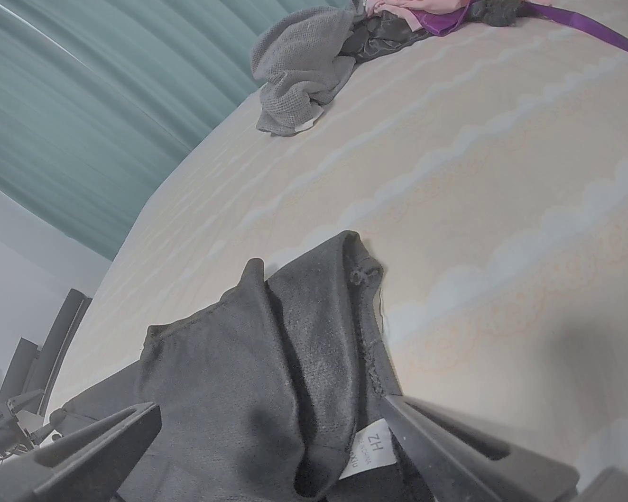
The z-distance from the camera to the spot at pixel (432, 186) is 13 centimetres.
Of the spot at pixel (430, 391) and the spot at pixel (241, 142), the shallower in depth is the spot at pixel (430, 391).
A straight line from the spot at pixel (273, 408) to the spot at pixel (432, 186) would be 14 centimetres long.
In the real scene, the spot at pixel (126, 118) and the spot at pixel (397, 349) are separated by 195 centimetres, point to point.
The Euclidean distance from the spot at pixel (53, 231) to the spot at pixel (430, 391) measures 292 centimetres.
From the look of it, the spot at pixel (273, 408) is 9 centimetres from the camera.
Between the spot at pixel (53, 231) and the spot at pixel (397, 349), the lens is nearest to the spot at pixel (397, 349).
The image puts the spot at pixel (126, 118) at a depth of 125 centimetres.
